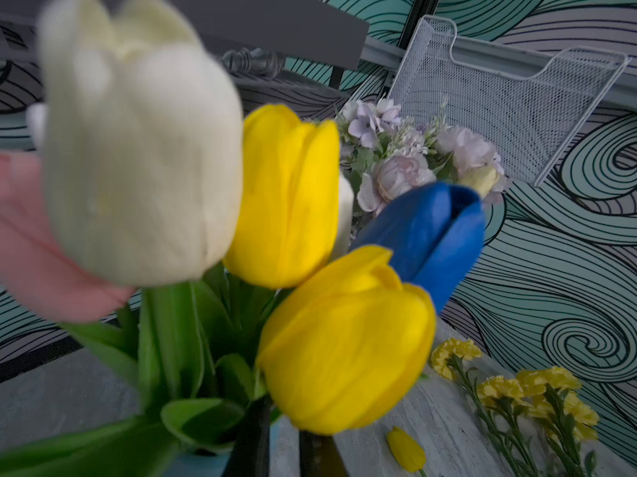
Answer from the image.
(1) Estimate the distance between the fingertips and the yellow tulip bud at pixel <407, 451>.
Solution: 33.5 centimetres.
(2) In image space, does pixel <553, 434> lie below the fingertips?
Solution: Yes.
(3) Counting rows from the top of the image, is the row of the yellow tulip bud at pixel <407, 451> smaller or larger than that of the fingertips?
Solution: Larger.
